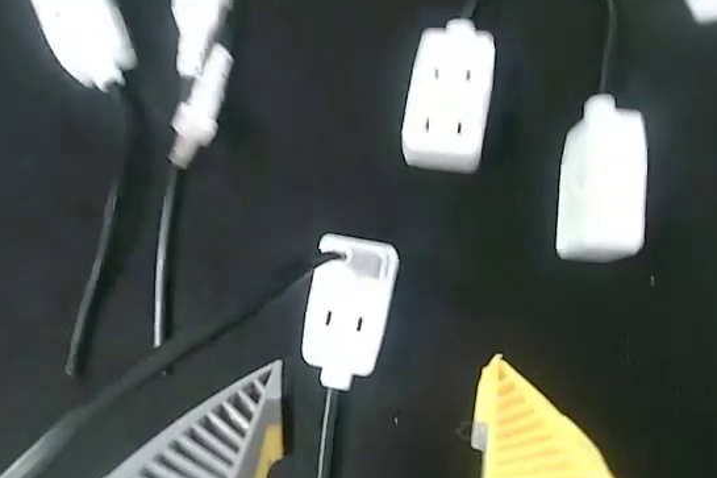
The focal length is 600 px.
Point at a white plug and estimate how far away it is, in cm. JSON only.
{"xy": [446, 109], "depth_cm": 21.1}
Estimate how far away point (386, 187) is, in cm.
23.2
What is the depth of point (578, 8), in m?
0.22
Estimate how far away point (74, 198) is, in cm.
25.0
